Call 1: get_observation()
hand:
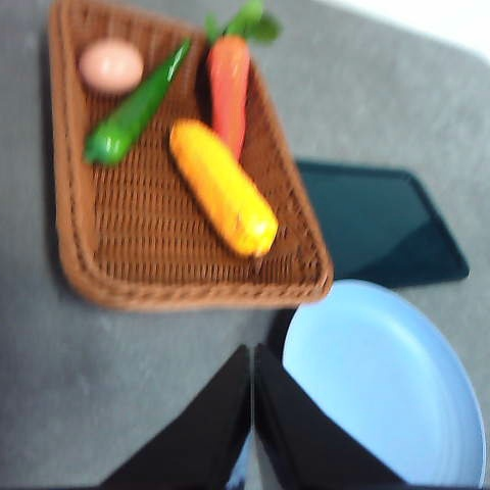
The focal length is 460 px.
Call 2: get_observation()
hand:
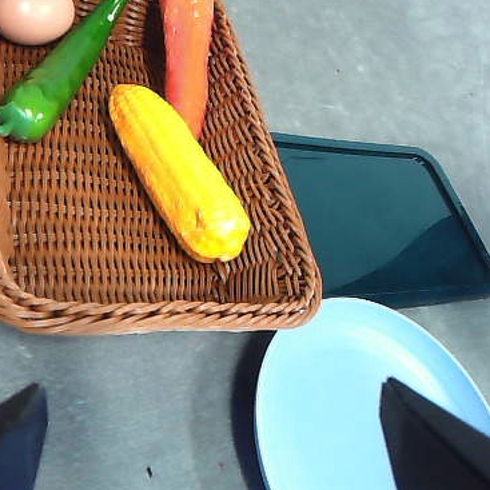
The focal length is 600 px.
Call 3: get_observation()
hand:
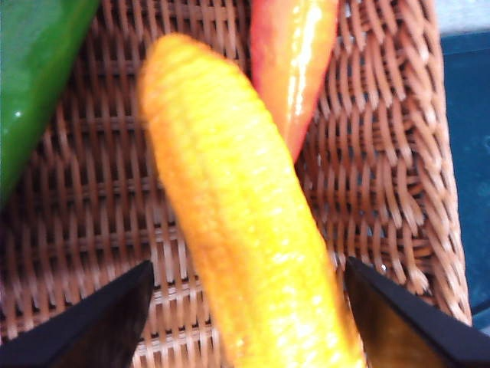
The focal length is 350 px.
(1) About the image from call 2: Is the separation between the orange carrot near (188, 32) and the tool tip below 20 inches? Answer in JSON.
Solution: {"answer": true}
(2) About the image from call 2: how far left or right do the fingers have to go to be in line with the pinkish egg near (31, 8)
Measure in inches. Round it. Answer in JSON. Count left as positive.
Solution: {"left_in": 5}
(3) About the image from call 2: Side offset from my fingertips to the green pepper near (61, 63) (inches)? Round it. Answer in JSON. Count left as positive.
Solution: {"left_in": 4}
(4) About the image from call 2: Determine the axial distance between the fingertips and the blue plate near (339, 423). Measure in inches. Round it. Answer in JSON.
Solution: {"answer_in": 9}
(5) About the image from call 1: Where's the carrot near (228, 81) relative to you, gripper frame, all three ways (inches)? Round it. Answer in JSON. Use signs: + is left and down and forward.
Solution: {"left_in": 1, "down_in": -2, "forward_in": 14}
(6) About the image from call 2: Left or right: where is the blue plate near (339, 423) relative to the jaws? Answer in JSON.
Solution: {"answer": "right"}
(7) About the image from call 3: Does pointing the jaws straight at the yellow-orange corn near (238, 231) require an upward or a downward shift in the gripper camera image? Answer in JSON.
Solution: {"answer": "up"}
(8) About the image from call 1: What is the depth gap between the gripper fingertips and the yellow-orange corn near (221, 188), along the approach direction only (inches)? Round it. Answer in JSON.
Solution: {"answer_in": 10}
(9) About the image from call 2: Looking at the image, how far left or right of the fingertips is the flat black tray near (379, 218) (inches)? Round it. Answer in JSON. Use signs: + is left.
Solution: {"left_in": -6}
